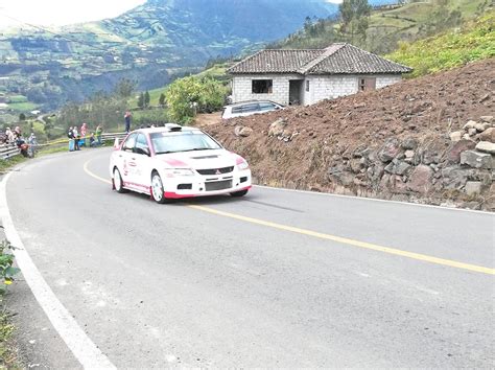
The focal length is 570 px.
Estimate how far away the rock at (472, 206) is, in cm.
1008.6
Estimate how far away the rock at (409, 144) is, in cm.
1205.5
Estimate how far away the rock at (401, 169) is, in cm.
1192.2
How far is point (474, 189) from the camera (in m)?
10.28
